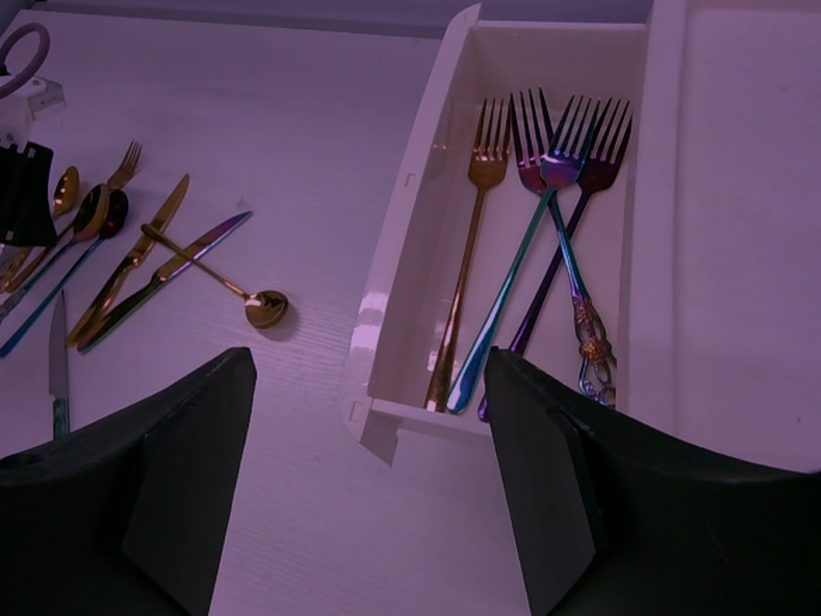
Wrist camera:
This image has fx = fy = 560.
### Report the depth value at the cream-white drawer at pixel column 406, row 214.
28.3 centimetres

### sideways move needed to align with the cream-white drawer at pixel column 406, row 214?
Right 2.0 centimetres

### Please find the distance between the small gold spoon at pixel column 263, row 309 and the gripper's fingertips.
36.5 centimetres

